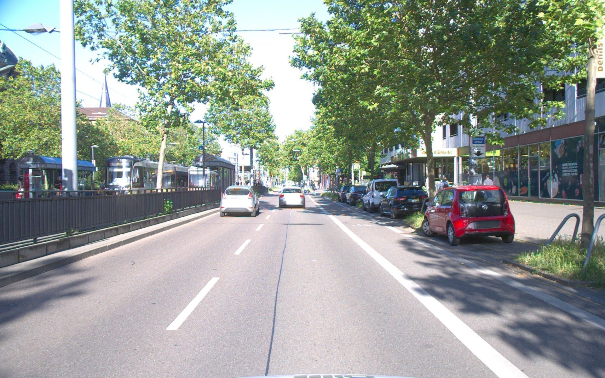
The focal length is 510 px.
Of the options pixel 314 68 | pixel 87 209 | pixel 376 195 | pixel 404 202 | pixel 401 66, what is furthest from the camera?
pixel 376 195

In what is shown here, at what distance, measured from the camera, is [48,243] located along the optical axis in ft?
32.4

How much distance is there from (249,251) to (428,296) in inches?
220

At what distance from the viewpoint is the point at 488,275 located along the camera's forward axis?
8.53 meters

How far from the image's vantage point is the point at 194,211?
2393 centimetres

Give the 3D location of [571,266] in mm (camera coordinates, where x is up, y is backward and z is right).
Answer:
(-1252, -8230, 4266)

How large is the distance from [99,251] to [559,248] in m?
9.26

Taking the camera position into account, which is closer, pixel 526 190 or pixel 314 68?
pixel 314 68

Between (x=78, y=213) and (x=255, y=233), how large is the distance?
18.2ft

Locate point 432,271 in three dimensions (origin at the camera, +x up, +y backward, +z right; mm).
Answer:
(-1449, -9031, 2223)

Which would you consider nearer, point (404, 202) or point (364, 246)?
point (364, 246)

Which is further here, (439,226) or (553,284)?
(439,226)

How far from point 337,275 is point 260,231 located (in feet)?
26.5

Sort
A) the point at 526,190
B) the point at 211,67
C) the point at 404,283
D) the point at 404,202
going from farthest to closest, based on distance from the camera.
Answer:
the point at 526,190
the point at 404,202
the point at 211,67
the point at 404,283

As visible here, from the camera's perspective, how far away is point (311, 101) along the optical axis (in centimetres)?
2063

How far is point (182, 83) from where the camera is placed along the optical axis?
21021mm

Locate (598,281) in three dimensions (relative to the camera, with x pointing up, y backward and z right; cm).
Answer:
(-136, -765, 438)

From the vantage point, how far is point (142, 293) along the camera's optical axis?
23.1 ft

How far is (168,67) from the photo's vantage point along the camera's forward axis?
21682mm

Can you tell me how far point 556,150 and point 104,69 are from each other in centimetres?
2267

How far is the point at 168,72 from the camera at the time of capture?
75.6 ft

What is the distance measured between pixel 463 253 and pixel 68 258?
824 centimetres

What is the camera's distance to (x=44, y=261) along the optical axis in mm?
9002
